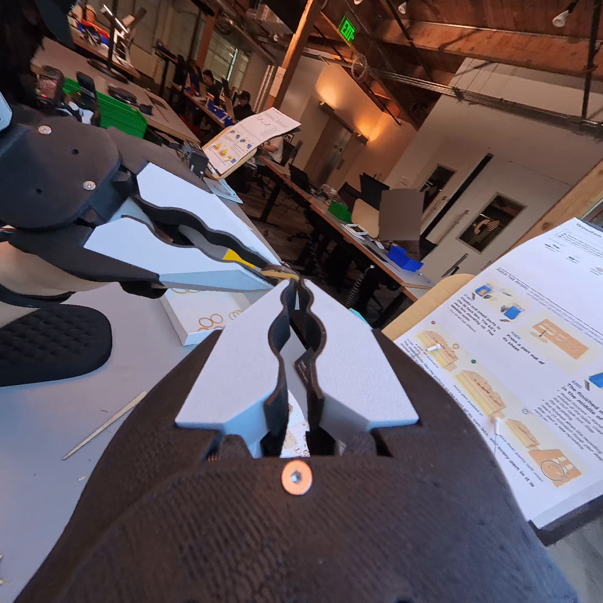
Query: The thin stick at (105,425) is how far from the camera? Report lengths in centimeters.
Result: I'd say 30.8 cm.
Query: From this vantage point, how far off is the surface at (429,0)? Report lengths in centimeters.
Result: The surface at (429,0) sits about 351.3 cm away.
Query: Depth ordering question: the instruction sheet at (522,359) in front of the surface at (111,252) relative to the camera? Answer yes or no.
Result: No
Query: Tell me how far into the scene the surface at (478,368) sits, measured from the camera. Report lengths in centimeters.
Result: Roughly 40.4 cm.
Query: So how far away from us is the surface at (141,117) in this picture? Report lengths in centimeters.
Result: It's 125.5 cm away.
